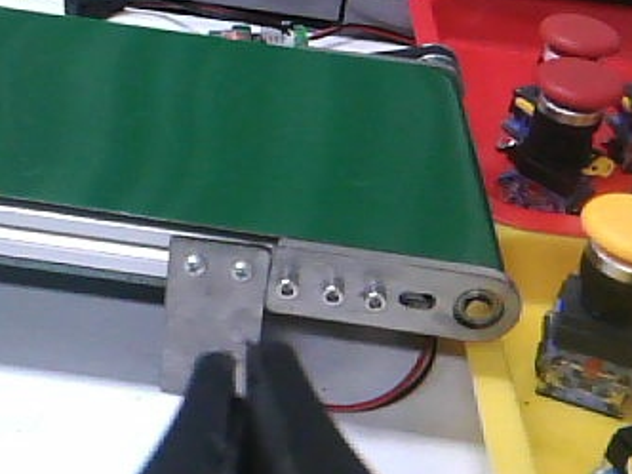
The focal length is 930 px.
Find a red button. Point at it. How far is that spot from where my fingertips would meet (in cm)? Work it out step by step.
Where the fingertips would meet: at (259, 423), depth: about 11.7 cm
Red button: at (577, 84), depth: about 40.0 cm
Ahead = object depth - fingertip depth = 40.0 - 11.7 = 28.3 cm
Right of the fingertips: about 14.2 cm
Down from the fingertips: about -6.7 cm
Total distance = sqrt(ahead^2 + right^2 + down^2) = sqrt(28.3^2 + 14.2^2 + (-6.7)^2) = 32.4 cm
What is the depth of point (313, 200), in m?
0.32
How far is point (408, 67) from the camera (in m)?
0.42
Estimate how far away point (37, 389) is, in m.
0.33
